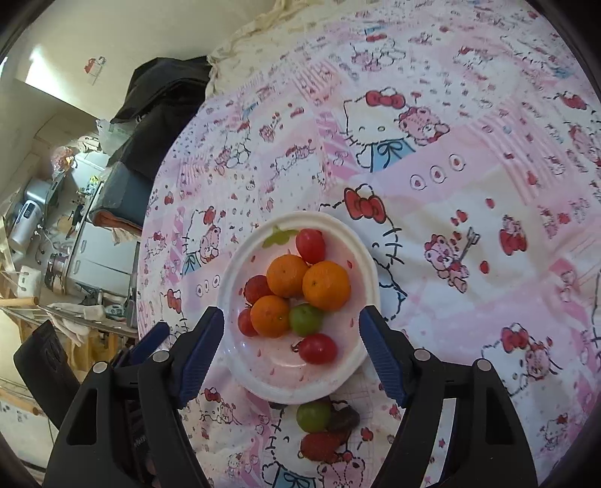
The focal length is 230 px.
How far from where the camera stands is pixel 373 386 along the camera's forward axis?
0.525 feet

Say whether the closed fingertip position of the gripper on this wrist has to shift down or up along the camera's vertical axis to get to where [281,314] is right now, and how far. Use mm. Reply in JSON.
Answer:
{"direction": "down", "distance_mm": 25}

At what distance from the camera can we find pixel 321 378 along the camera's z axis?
183mm

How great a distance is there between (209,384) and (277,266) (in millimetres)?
185

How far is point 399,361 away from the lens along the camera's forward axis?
7.1 centimetres

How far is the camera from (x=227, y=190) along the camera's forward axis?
14.52 inches

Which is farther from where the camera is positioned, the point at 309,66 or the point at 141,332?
the point at 141,332

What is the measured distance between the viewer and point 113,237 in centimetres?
75.9

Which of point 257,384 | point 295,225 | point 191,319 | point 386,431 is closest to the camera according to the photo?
point 386,431

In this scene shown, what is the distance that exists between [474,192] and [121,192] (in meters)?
0.68

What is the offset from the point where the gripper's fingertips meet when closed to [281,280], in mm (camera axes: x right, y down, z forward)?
(-10, -6, 93)

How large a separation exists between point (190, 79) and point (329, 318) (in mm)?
1141

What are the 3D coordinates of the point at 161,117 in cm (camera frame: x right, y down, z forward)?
(-51.7, -52.8, 70.5)

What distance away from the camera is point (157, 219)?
44.5 centimetres

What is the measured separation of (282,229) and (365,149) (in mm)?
130

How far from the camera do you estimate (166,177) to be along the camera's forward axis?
46.6 cm

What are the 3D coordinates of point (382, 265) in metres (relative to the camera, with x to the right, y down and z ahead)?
(0.080, 0.014, 0.191)

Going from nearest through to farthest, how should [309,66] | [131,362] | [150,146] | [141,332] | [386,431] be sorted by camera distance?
1. [386,431]
2. [131,362]
3. [309,66]
4. [141,332]
5. [150,146]

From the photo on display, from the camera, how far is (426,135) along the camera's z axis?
180 millimetres

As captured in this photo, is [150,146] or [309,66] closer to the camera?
[309,66]

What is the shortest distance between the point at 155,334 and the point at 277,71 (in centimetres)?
62.6

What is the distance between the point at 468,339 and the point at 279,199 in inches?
9.74

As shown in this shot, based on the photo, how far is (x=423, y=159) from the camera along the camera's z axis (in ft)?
0.58

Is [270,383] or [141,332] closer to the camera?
[270,383]

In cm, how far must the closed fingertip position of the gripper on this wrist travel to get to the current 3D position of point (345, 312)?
9.2

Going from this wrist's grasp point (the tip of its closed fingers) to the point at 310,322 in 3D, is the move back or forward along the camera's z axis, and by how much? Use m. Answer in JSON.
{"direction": "forward", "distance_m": 0.073}

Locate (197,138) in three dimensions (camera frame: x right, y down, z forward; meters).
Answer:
(-0.244, -0.290, 0.521)
